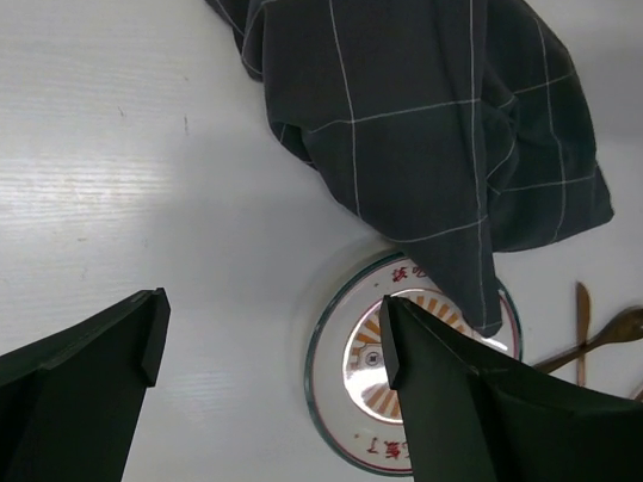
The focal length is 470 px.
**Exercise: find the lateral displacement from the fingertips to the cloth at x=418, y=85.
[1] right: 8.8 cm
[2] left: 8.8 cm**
1

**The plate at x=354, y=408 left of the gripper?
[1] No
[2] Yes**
1

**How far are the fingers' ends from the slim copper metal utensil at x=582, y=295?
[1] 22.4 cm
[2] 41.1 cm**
2

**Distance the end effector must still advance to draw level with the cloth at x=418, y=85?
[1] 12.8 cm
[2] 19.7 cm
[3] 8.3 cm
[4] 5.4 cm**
2

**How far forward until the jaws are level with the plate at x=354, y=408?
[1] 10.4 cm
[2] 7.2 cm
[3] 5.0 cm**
2

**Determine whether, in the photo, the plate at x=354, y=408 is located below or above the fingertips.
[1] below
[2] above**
1

